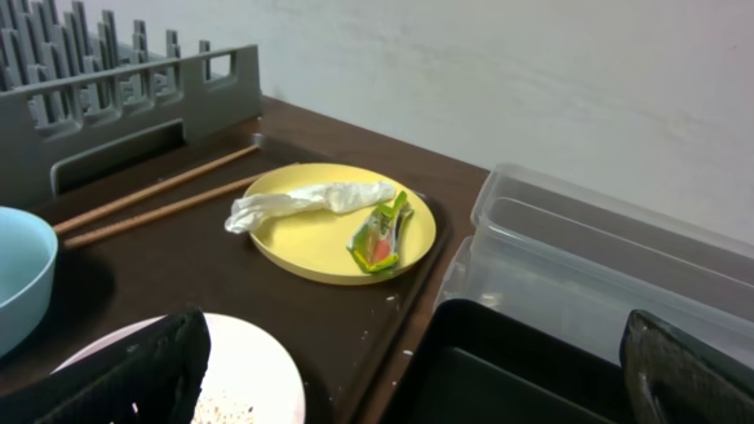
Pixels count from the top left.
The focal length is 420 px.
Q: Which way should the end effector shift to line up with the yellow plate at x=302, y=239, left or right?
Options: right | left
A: left
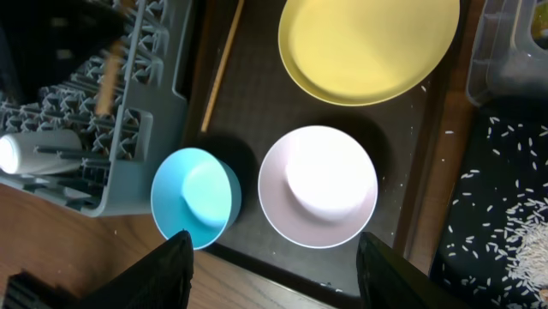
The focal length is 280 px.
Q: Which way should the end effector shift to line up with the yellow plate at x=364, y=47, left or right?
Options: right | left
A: right
